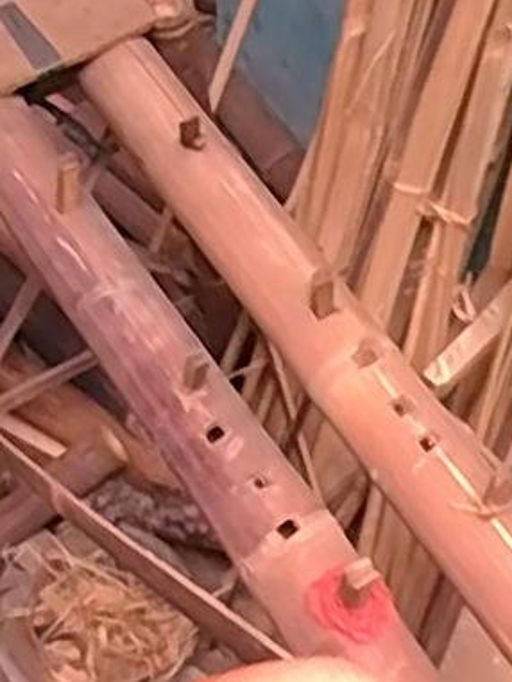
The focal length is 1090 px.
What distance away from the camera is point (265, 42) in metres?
1.731

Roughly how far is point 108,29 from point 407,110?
0.820 feet

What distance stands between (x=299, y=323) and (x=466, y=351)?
323mm

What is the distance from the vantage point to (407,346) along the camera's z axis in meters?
1.147

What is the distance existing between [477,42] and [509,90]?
7.4 cm

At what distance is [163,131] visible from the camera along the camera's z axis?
2.791 ft

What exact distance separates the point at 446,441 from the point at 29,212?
0.338 metres

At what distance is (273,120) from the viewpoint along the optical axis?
1609mm

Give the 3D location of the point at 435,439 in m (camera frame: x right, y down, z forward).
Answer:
(0.114, 0.063, 0.717)

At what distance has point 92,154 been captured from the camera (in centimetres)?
106.2

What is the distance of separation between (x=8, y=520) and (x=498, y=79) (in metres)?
0.857

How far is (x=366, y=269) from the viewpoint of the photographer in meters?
1.087

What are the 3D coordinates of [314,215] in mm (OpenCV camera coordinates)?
(56, -123, 1075)

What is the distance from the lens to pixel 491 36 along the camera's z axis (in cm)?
86.7

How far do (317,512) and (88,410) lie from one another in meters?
0.883

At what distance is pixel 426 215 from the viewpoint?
3.378 ft

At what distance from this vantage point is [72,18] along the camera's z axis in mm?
868

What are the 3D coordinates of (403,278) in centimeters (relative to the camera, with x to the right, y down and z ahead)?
(14.5, -6.3, 110.2)
